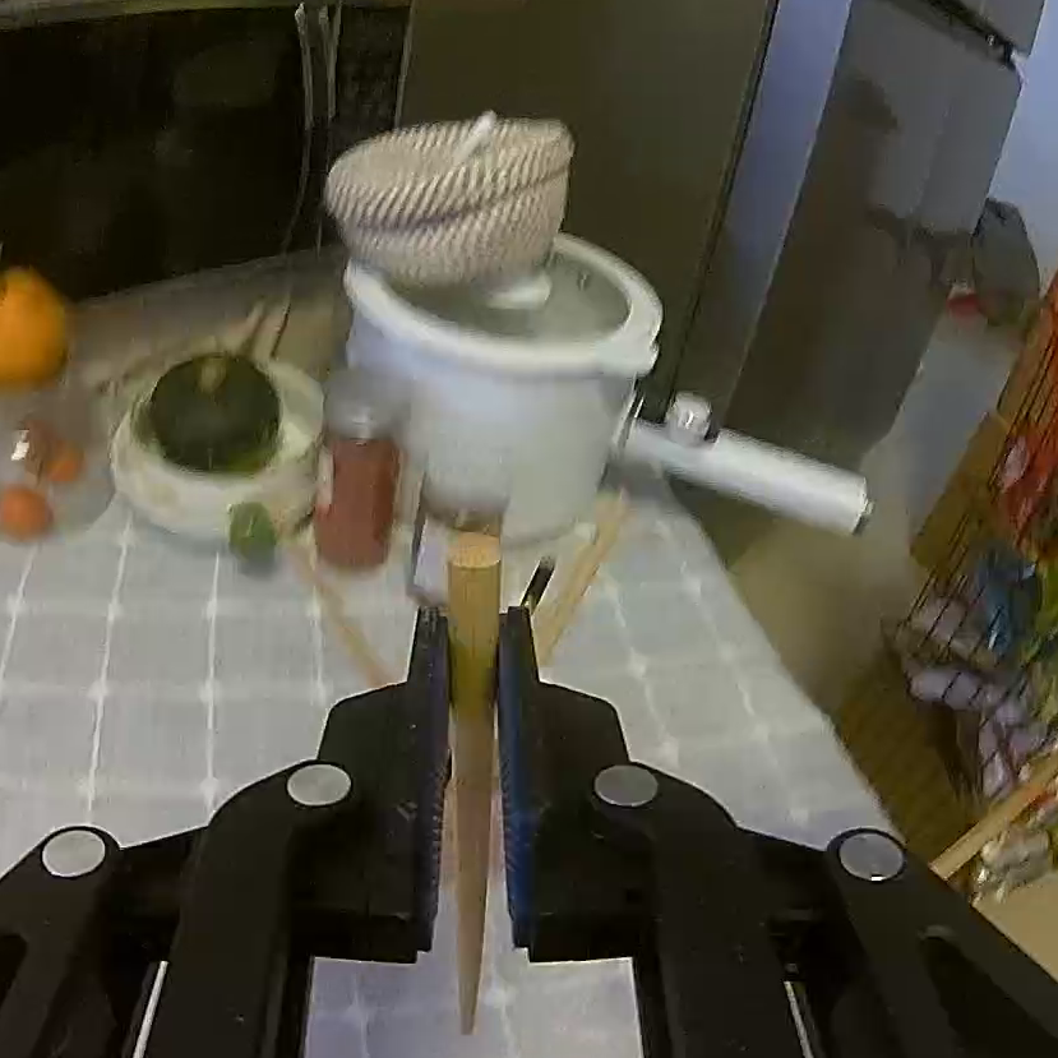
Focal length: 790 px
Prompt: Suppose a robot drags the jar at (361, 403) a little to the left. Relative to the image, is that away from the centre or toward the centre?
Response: away from the centre

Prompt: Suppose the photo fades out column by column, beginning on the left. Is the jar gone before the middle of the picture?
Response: yes

